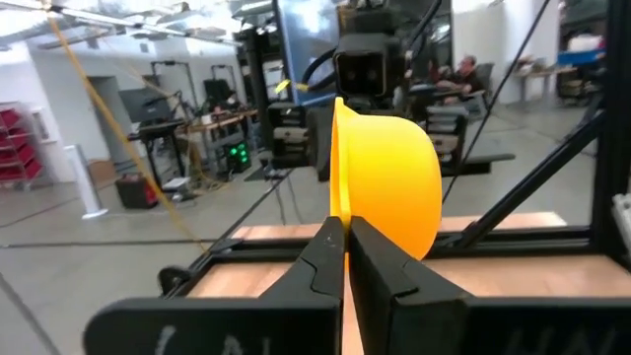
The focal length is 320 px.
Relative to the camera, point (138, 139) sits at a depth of 418.2 centimetres.
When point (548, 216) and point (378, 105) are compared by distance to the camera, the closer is point (378, 105).
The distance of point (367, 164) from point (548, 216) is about 72.0 centimetres.
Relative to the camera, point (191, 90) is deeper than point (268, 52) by 435.2 centimetres.
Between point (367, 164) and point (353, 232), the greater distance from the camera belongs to point (367, 164).
